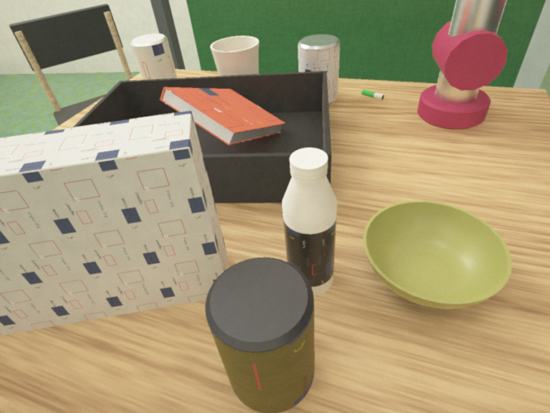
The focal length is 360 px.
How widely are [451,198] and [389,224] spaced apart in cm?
12.0

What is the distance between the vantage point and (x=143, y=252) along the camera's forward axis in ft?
1.021

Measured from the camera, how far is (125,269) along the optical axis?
322 mm

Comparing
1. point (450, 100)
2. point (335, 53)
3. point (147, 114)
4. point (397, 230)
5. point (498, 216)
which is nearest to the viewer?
point (397, 230)

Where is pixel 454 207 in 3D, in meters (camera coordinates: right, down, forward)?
(0.192, 0.001, 0.383)

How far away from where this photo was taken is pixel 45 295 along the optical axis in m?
0.327

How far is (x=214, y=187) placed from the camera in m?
0.469

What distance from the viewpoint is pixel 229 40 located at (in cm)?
67.6

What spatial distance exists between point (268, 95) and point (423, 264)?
0.410 m

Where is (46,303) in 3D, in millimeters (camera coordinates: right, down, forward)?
(-218, 92, 335)

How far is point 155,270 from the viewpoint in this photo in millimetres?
329

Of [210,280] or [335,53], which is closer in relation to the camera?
[210,280]

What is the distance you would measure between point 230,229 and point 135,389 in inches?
7.89

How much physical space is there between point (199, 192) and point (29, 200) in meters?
0.123

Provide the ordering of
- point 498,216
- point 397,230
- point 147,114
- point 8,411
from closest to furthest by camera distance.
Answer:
point 8,411, point 397,230, point 498,216, point 147,114

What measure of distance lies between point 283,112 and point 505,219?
398mm

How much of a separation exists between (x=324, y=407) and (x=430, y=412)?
3.18 inches

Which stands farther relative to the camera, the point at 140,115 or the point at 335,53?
the point at 140,115

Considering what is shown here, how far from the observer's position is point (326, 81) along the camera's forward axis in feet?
1.902

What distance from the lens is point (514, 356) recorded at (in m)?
0.305

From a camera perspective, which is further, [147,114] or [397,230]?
[147,114]

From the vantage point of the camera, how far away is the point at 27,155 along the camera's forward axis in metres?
0.261

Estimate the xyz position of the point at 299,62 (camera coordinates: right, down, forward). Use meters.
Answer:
(0.044, -0.262, 0.645)
